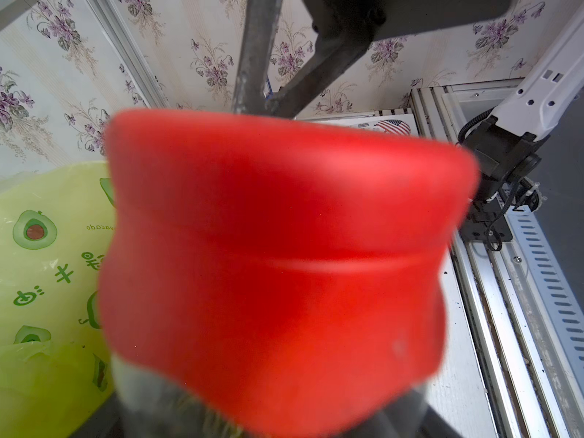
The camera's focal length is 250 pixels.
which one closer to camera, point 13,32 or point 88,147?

point 13,32

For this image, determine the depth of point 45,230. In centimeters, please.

roughly 23 cm

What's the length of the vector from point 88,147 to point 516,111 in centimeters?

roughly 79 cm

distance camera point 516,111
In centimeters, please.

roughly 36 cm

